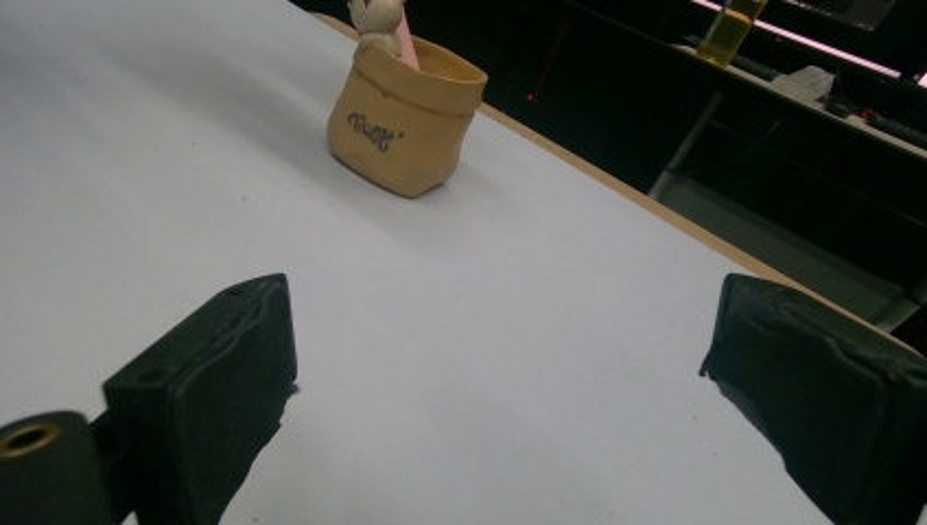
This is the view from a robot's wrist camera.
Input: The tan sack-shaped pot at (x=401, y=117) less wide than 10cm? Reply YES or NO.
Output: YES.
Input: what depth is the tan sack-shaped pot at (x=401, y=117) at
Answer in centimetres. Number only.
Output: 27
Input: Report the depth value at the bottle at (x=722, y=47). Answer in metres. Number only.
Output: 1.09
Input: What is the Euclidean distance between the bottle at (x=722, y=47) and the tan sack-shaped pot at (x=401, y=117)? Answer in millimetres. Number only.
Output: 1129
